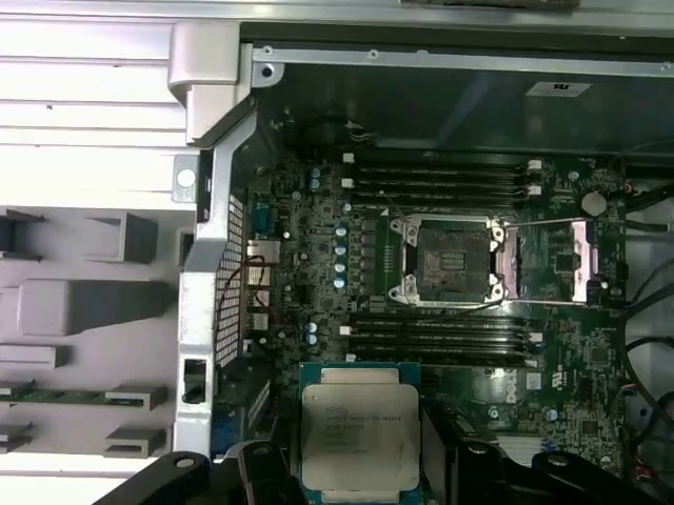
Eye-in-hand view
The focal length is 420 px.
Compute the norm of the vector from the cpu at pixel (359, 442) to the surface at (460, 433). Report lengths in cm.

4.2 cm

Depth comparison between the socket at pixel (448, 258) and the cpu at pixel (359, 442): which is farther?

the socket

Please determine whether the surface at (205, 148) is closer to the camera than the surface at (656, 379).

yes

